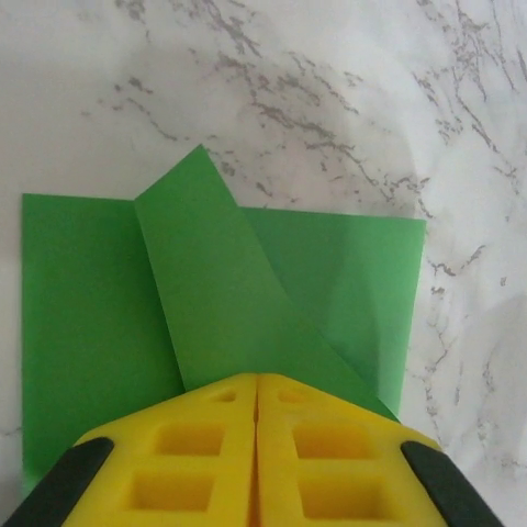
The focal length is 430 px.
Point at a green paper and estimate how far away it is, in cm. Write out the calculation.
Location: (235, 323)
Opposite edges: (179, 365), (283, 291)
Size in pixels = sqrt((283 - 179)^2 + (365 - 291)^2) = 128 px
True size: about 2.5 cm
Depth = focal length * true size / size in pixels = 430 * 2.5 / 128 = 8.4 cm
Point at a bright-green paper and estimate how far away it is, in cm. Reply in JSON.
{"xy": [327, 280], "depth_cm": 9.9}
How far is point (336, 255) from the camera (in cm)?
10.0
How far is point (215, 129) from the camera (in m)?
0.078
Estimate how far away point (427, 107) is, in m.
0.111
